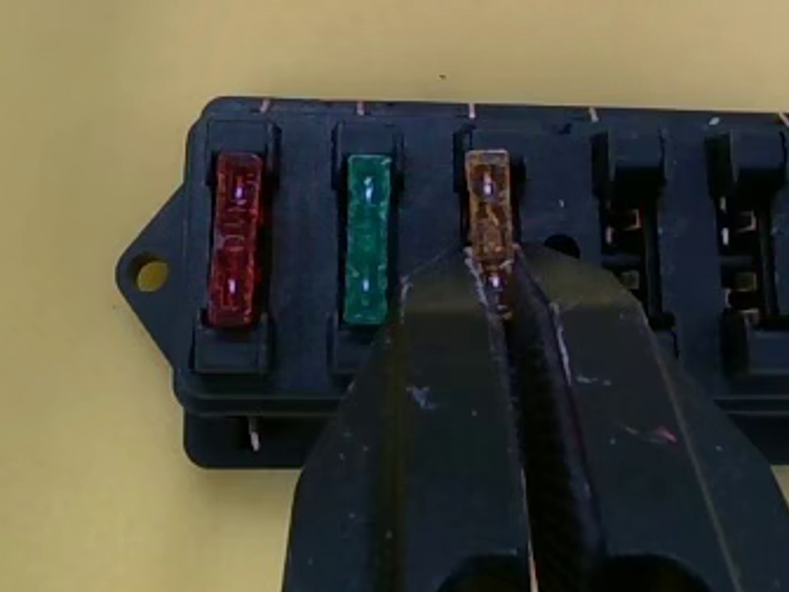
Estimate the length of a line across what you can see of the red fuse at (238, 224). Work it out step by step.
True size ≈ 2.1 cm
Opposite edges: (231, 326), (244, 153)
Size in pixels = √((244 − 231)² + (326 − 153)²) = 173 px
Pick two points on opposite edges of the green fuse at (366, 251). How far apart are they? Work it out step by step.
True size ≈ 2.1 cm
Opposite edges: (364, 325), (369, 156)
Size in pixels = √((369 − 364)² + (325 − 156)²) = 169 px
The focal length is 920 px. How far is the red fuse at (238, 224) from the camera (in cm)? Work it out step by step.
Depth = focal length × true size / size in pixels = 920 × 2.1 / 173 = 11.2 cm
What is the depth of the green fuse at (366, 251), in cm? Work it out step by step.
Depth = focal length × true size / size in pixels = 920 × 2.1 / 169 = 11.4 cm
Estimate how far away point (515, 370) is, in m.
0.084
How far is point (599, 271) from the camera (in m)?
0.094
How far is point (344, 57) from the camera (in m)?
0.147
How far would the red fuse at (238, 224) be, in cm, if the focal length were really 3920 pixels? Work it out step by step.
Depth = focal length × true size / size in pixels = 3920 × 2.1 / 173 = 47.6 cm
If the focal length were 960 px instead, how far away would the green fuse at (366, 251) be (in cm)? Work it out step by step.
Depth = focal length × true size / size in pixels = 960 × 2.1 / 169 = 11.9 cm
